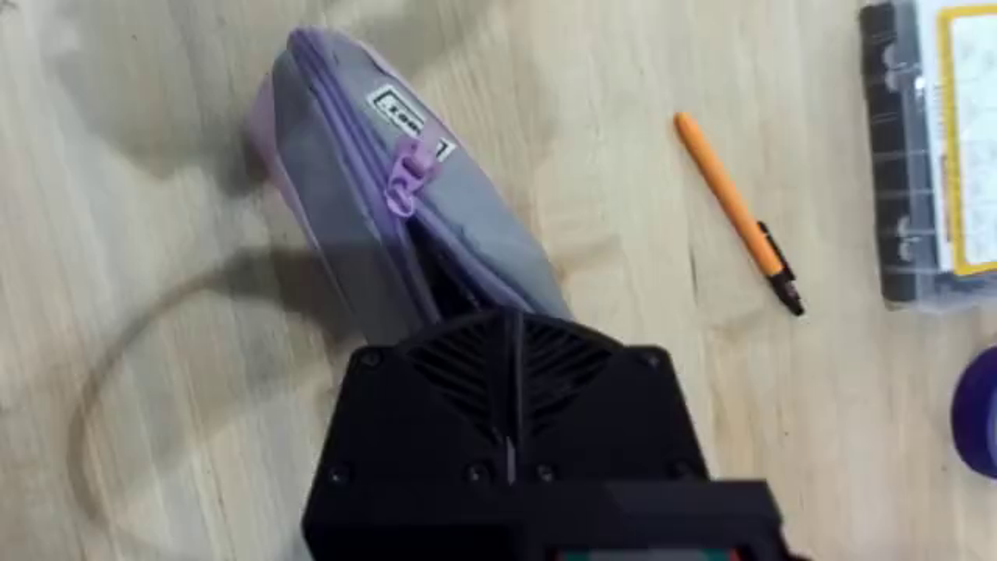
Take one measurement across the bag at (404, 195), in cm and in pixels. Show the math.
True size ~ 7.8 cm
Endpoints: (323, 259), (463, 150)
Size in pixels = sqrt((463 - 323)**2 + (259 - 150)**2) = 177 px
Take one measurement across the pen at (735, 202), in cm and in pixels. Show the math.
True size ~ 14.7 cm
Endpoints: (679, 112), (803, 312)
Size in pixels = sqrt((803 - 679)**2 + (312 - 112)**2) = 235 px
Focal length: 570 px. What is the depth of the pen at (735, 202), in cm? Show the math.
Depth = focal length * true size / size in pixels = 570 * 14.7 / 235 = 35.7 cm
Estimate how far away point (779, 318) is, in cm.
35.8
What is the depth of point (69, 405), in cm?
26.0
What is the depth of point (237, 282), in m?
0.28
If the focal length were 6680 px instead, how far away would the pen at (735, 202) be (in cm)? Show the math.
Depth = focal length * true size / size in pixels = 6680 * 14.7 / 235 = 417.9 cm
